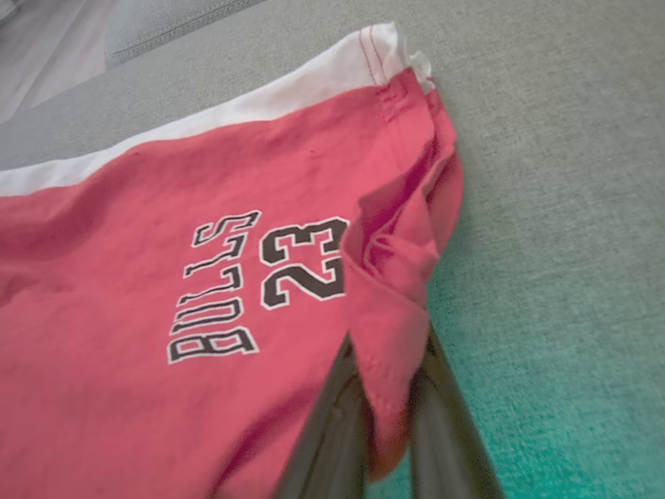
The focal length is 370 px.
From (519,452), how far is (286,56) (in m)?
0.225

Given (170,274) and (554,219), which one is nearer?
(554,219)

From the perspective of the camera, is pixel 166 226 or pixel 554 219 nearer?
pixel 554 219

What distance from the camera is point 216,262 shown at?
14.4 centimetres

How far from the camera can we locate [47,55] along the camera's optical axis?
1.886 m

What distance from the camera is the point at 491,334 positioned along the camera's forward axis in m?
0.105

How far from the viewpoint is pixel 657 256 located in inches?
3.82

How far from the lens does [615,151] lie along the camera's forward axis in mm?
117

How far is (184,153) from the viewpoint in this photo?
0.565 ft

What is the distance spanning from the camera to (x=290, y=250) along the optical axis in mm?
133

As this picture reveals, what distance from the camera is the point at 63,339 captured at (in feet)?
0.495

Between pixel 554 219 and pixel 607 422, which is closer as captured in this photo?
pixel 607 422

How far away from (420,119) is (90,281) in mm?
150

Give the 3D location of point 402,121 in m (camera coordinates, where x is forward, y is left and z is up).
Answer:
(0.145, -0.028, 0.050)

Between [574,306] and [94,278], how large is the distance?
18.3 cm

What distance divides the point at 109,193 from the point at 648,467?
0.722ft

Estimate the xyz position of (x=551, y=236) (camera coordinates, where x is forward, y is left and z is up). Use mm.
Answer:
(111, -71, 4)

